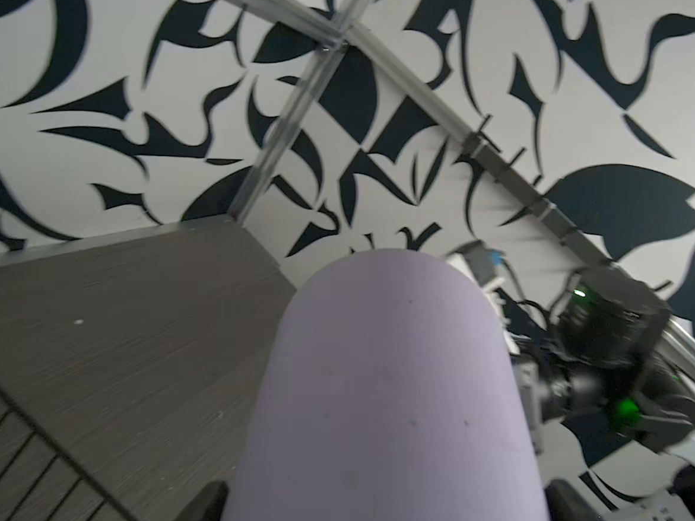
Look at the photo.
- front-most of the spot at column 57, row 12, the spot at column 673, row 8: The spot at column 57, row 12
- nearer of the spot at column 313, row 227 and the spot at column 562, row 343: The spot at column 562, row 343
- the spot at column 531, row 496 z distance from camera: 73 mm
